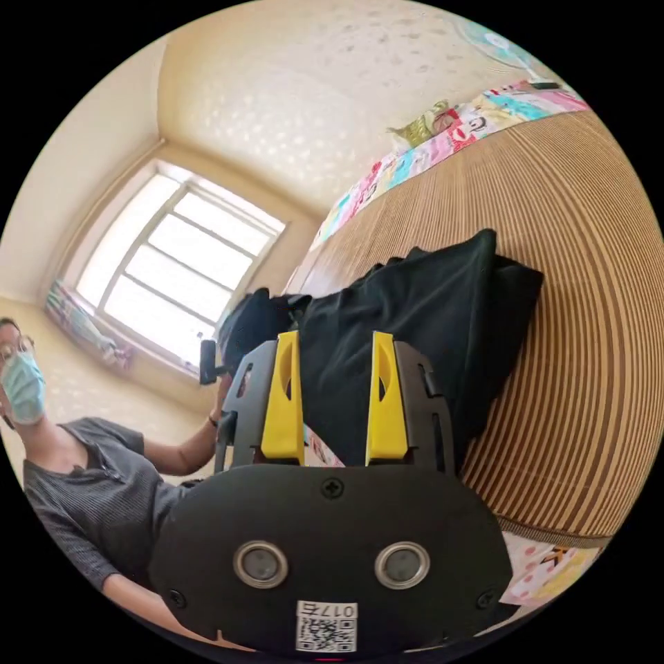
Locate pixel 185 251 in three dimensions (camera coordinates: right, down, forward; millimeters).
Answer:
(-1496, -884, 1523)

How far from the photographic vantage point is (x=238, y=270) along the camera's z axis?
1.798 meters

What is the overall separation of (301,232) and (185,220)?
129.5cm

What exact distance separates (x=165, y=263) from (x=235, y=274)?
77.0 centimetres

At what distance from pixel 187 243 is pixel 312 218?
137.7 cm

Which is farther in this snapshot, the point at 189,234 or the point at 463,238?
the point at 189,234

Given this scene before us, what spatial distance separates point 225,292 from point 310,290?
141.1 centimetres

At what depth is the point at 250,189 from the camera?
159.7cm

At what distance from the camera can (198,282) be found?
5.314ft

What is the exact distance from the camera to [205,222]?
5.167 feet

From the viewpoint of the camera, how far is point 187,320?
1.592 metres

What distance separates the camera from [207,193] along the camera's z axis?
1.496m

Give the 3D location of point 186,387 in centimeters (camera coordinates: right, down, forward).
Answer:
(-138.0, 46.1, 149.3)

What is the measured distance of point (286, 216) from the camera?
5.953 ft

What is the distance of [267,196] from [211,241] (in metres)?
0.766

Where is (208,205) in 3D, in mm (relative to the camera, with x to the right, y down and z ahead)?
(-1348, -1436, 1557)

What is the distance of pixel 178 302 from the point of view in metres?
1.529

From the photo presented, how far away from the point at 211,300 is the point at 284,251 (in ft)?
2.918

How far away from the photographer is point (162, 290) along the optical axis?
4.719 ft
